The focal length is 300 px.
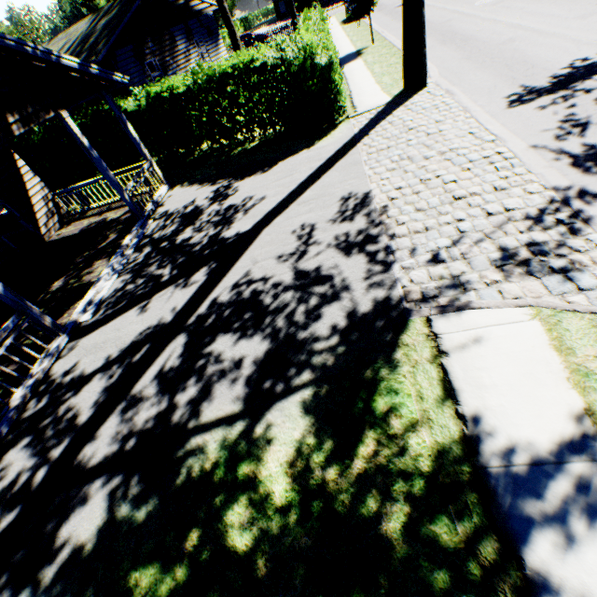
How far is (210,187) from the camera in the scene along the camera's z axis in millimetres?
11055

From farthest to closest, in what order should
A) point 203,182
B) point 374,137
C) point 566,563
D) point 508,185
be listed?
point 203,182, point 374,137, point 508,185, point 566,563

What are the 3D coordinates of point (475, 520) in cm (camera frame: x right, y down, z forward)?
(173, 217, 293)

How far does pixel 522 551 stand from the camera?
2.70 m

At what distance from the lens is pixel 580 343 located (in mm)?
3707

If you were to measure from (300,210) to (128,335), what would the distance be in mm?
5199

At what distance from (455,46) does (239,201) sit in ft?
43.8

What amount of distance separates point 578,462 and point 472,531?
1.28m

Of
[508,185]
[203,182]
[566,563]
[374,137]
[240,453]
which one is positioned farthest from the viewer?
[203,182]

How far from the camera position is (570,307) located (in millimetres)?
4047

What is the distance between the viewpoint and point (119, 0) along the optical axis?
18.9 m

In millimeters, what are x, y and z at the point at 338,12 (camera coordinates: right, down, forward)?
(5109, -36846, 38469)

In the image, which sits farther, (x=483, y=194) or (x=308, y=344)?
(x=483, y=194)

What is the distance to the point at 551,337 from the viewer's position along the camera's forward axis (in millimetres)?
3859

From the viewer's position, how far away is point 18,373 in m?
6.70

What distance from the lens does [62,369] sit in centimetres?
650

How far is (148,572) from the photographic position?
3.52 metres

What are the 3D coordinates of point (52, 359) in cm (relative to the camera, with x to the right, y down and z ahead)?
(-546, 136, 663)

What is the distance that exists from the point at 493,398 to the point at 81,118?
1896cm

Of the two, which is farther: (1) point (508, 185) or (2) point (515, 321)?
(1) point (508, 185)

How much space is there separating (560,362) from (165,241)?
9.52 meters

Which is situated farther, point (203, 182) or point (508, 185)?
point (203, 182)

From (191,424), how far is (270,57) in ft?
37.4
